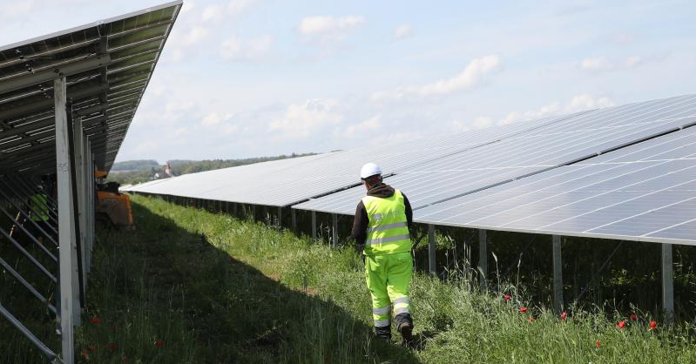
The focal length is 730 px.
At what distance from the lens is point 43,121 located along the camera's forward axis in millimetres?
10848

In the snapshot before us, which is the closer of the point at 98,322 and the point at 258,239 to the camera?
the point at 98,322

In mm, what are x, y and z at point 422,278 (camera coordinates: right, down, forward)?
(987, 1268, 9628)

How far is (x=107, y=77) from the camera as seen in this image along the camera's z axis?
9220 mm

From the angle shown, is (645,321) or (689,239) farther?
(645,321)

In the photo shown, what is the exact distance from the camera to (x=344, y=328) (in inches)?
273

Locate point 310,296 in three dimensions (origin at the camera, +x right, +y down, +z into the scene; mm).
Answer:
(-485, 1488, 9537)

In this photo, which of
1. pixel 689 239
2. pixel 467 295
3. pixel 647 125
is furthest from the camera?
pixel 647 125

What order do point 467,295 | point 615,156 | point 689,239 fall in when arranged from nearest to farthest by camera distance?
point 689,239, point 467,295, point 615,156

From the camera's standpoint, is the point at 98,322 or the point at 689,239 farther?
the point at 98,322

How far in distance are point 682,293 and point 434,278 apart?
292cm

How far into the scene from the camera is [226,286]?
10111 millimetres

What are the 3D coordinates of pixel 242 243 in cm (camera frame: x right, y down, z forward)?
(-235, 137, 1646)

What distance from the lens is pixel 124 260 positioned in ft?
41.0

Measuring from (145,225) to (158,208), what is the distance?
15.1 metres

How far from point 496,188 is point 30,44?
618cm

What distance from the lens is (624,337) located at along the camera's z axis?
222 inches

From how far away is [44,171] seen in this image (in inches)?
1049

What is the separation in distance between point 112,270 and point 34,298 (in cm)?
204

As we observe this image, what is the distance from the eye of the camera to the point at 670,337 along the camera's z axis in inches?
239

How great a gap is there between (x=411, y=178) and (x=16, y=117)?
7115 millimetres

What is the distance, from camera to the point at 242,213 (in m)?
23.8

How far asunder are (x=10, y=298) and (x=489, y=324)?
576 cm
